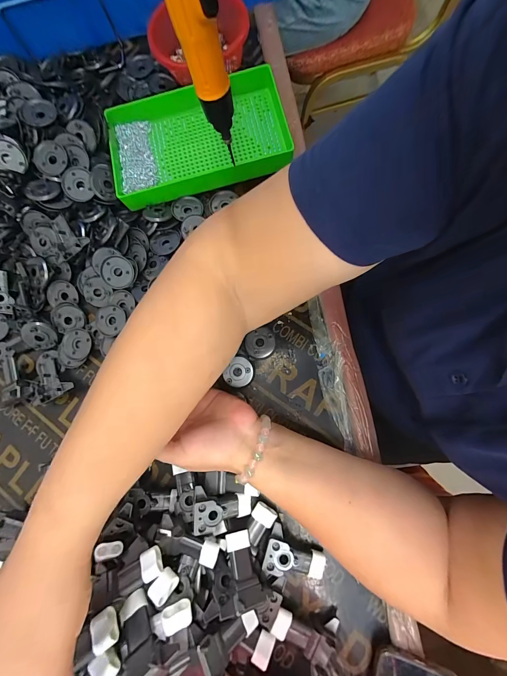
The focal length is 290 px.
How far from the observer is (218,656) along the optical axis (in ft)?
0.831

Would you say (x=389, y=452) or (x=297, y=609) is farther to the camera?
(x=389, y=452)

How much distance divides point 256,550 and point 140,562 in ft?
0.387

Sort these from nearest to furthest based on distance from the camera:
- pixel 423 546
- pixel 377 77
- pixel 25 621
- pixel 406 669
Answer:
pixel 25 621 < pixel 423 546 < pixel 406 669 < pixel 377 77

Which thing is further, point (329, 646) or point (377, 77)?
point (377, 77)

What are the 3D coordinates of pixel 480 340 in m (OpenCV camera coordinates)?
(0.158, 0.002, 0.193)

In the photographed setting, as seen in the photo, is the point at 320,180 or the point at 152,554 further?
the point at 152,554

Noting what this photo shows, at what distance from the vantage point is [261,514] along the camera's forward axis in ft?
1.037

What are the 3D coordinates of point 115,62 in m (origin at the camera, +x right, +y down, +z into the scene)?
(-0.228, -0.456, 0.492)

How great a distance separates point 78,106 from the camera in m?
0.403

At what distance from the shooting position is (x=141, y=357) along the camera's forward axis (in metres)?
0.214

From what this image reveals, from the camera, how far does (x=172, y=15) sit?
219 mm

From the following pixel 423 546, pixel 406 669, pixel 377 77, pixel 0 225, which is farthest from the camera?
pixel 377 77

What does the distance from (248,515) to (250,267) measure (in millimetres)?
275

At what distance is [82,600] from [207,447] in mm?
128

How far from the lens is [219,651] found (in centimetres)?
25.6

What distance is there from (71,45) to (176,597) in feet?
2.691

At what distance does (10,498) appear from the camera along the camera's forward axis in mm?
366

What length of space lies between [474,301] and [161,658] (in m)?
0.367

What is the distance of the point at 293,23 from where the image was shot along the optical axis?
70.9 centimetres

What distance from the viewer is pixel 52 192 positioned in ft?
1.263

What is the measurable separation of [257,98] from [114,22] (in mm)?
309

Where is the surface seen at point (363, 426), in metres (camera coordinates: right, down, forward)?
(0.130, 0.105, 0.330)
